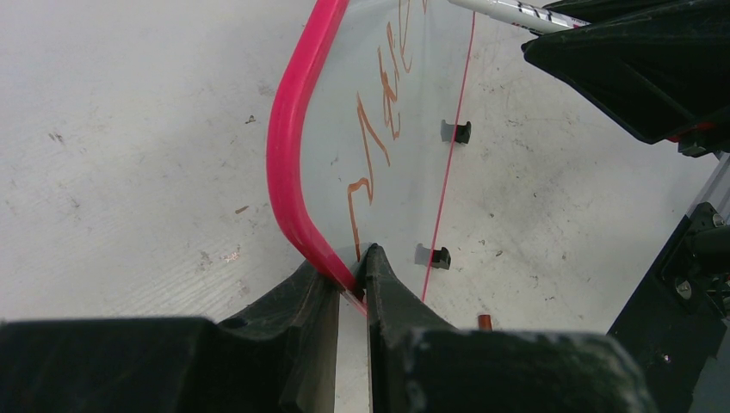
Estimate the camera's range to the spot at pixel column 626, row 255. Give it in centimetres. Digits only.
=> 48.6
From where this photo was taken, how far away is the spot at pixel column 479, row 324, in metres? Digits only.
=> 0.380
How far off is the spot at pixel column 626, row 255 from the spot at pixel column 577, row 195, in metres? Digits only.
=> 0.102
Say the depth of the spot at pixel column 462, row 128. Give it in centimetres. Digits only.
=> 43.8
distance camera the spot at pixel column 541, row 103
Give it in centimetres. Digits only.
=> 52.0
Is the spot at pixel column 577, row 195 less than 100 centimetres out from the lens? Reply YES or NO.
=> YES
